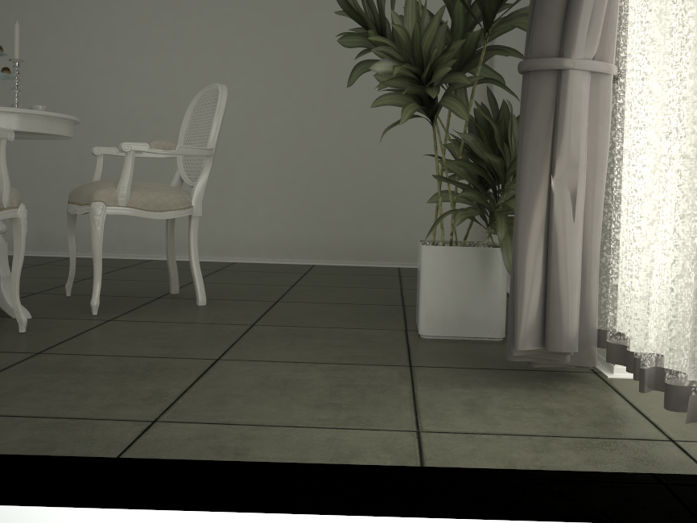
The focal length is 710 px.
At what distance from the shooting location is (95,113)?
207 inches

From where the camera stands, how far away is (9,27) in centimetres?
523

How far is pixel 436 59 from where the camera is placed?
246 cm

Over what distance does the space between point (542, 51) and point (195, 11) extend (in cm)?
380

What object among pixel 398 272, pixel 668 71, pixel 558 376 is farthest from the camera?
pixel 398 272

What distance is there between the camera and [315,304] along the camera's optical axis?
345 centimetres

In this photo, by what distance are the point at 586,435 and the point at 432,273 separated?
43.5 inches

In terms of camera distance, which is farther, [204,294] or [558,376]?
[204,294]

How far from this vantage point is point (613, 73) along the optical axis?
2.01m

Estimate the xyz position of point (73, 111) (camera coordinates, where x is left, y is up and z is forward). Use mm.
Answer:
(2035, 1113, 5261)

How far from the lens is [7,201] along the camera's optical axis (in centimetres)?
249

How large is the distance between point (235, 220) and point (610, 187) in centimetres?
357

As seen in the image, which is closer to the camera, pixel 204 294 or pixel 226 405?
pixel 226 405

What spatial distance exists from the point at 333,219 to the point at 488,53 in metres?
2.52

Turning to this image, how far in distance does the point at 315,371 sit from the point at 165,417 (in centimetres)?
57

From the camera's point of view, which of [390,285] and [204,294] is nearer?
[204,294]

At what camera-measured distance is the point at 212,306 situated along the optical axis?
3335 millimetres

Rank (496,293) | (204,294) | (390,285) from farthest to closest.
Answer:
(390,285) > (204,294) > (496,293)

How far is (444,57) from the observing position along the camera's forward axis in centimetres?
256

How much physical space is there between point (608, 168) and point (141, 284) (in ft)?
8.99

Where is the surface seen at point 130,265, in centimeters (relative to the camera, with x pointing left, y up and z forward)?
(147, -3, 488)

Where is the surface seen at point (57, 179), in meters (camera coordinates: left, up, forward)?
(2.16, 0.61, 5.32)

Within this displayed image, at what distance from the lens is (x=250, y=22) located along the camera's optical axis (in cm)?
512
